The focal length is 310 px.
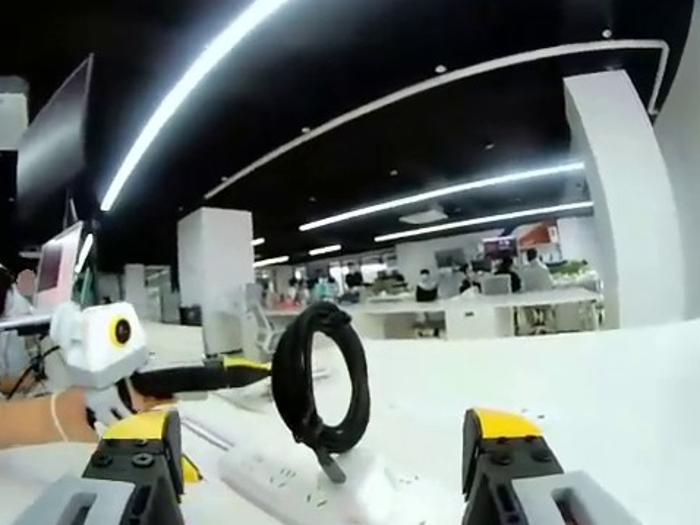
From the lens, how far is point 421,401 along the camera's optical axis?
452mm

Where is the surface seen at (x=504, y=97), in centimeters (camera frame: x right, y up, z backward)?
(158.1, 167.3, -252.3)

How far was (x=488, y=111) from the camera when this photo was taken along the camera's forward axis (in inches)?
110.35

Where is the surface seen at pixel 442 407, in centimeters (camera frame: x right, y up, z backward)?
(14.4, -21.5, -41.7)

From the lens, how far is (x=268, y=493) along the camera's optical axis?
0.205 metres

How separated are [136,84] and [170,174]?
1.844 m

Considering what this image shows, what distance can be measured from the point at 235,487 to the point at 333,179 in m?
4.366

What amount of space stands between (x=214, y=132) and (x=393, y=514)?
3.613 metres

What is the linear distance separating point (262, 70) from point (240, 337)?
11.590 ft

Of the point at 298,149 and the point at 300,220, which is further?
the point at 300,220

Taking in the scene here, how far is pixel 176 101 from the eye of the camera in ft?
6.752

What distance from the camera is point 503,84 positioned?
91.94 inches

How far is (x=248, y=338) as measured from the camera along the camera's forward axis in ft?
11.907

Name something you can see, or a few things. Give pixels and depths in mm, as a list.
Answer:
- monitor (62, 269): 585 mm
- strip (281, 487): 207 mm

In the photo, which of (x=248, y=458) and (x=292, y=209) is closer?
(x=248, y=458)

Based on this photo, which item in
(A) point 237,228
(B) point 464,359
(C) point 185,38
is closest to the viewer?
(B) point 464,359

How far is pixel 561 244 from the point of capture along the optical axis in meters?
4.515

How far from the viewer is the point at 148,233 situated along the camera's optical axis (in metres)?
4.955
